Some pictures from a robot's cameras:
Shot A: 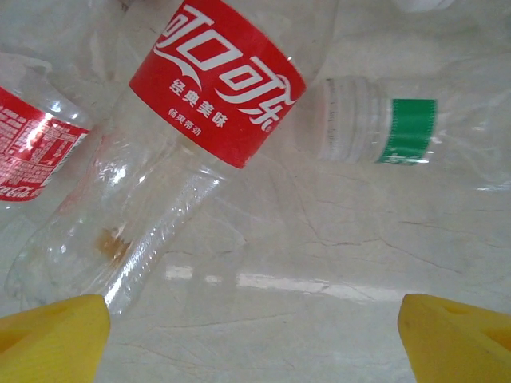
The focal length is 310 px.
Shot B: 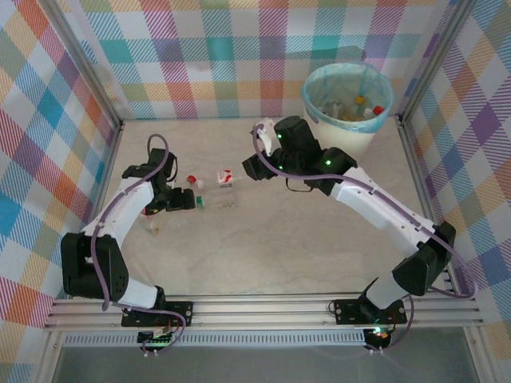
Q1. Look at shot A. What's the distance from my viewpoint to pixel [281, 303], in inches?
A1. 7.8in

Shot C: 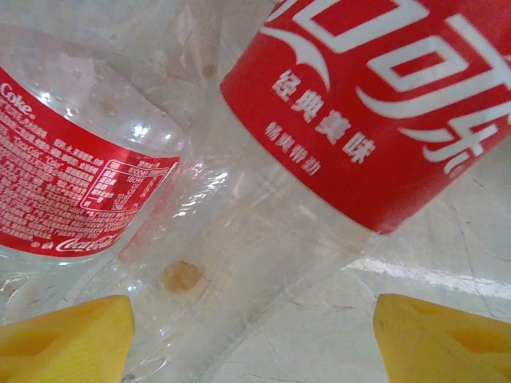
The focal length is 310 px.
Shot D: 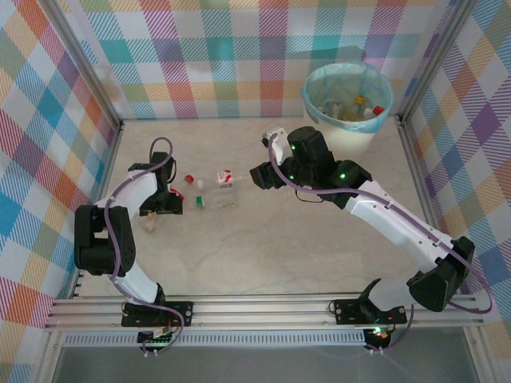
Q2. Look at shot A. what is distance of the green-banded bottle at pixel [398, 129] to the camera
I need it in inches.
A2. 5.2in

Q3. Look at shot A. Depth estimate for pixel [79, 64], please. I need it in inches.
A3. 6.5in

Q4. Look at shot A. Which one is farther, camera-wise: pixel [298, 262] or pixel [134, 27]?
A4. pixel [298, 262]

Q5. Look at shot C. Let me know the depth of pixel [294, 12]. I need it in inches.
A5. 2.6in

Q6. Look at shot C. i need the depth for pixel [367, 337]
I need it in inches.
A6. 5.8in

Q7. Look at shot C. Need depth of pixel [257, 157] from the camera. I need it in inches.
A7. 5.0in

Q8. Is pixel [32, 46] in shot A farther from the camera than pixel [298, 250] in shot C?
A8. yes

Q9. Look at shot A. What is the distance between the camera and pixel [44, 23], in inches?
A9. 6.3in

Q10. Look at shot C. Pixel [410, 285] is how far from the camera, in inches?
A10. 5.3in

